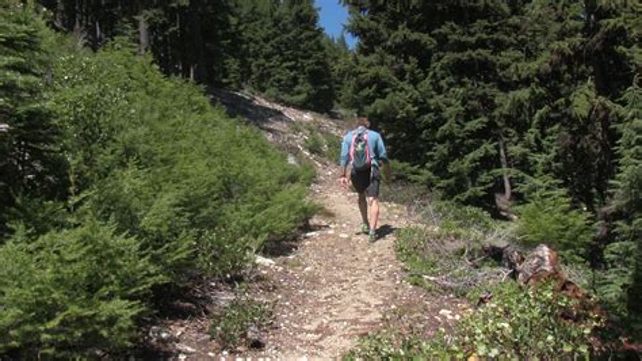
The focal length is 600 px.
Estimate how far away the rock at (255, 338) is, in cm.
596.1
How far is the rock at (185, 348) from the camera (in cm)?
555.9
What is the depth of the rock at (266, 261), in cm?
850.0
